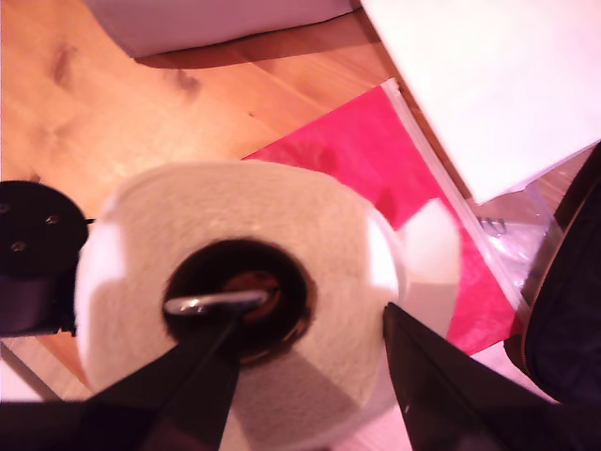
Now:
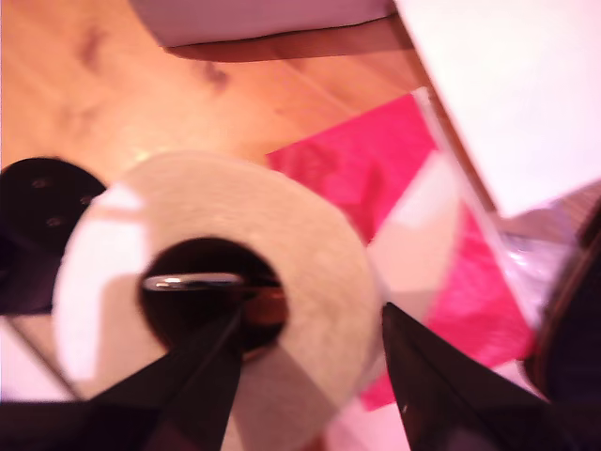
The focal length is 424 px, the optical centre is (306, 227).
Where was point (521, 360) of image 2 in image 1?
[506, 341]
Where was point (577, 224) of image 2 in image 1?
[553, 203]
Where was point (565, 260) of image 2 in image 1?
[544, 241]
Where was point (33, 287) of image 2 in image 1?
moved
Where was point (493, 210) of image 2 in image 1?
[469, 197]
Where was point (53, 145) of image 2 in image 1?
[29, 165]
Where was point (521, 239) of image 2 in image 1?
[498, 222]
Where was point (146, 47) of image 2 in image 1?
[115, 59]
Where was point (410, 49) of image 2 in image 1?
[377, 42]
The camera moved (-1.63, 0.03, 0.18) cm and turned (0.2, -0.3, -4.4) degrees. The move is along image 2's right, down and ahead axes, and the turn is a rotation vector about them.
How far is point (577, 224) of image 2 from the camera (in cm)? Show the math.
Match in image 1: (553, 203)
Lens distortion: small
Without the rotation = (553, 203) rotated by (-0.2, 0.3, 4.4) degrees = (557, 224)
Shift in x = 557 − 577 = -20 px
Pixels from centre = 557 − 306 = 251 px
Depth = (focal length × move right − pixels from centre × move ahead) ÷ shift = (424 × (-1.63) − 251 × 0.18) ÷ (-20) = (-691.12 − 45.18) ÷ (-20) = -736.3 ÷ (-20) = 36.8 cm
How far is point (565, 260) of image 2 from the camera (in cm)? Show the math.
Match in image 1: (544, 241)
Lens distortion: small
Without the rotation = (544, 241) rotated by (-0.2, 0.3, 4.4) degrees = (545, 261)
Shift in x = 545 − 565 = -20 px
Pixels from centre = 545 − 306 = 239 px
Depth = (focal length × move right − pixels from centre × move ahead) ÷ shift = (424 × (-1.63) − 239 × 0.18) ÷ (-20) = (-691.12 − 43.02) ÷ (-20) = -734.14 ÷ (-20) = 36.7 cm
